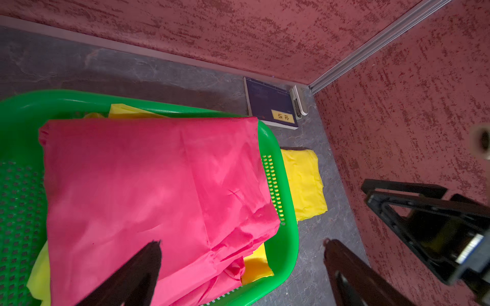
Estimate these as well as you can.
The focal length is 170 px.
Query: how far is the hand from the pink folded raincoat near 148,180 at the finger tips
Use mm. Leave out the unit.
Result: 142
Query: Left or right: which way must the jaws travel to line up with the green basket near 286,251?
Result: right
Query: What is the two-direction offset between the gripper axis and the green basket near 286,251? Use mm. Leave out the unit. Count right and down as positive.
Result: 75, 194
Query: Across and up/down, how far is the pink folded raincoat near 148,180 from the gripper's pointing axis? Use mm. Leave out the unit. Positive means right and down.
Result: -104, 24
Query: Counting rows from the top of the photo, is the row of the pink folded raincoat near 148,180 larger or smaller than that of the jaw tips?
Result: smaller
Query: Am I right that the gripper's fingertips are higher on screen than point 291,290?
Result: yes
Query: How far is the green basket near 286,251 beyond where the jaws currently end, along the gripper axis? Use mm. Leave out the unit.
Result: 132
